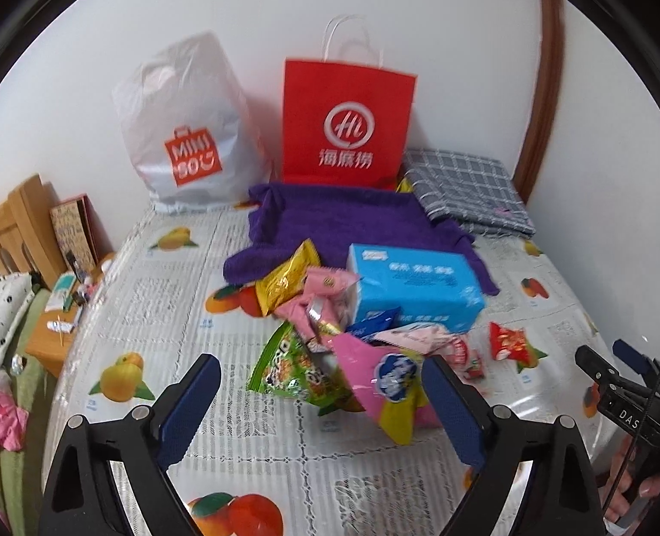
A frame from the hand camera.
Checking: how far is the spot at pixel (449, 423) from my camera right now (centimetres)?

About 7.7 centimetres.

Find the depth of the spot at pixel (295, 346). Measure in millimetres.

About 217 millimetres from the camera.

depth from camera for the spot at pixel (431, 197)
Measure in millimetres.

I'd say 454 millimetres.

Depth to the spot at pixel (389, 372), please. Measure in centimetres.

18.0 centimetres or so.

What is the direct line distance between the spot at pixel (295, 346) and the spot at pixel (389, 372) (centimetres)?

8.2 centimetres

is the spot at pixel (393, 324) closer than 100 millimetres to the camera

no

